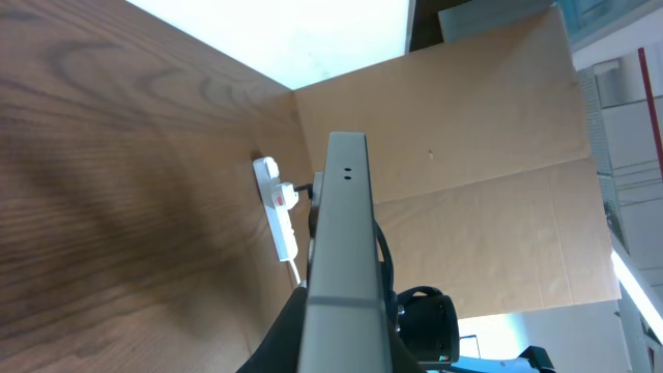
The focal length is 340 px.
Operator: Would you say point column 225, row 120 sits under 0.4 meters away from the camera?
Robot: No.
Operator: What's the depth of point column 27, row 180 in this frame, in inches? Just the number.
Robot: 9.8
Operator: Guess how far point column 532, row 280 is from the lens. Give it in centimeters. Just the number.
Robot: 95.7
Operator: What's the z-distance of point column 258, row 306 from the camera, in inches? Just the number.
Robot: 21.2
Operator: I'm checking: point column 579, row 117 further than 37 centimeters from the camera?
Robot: Yes.
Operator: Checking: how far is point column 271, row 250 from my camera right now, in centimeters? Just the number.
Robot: 63.7
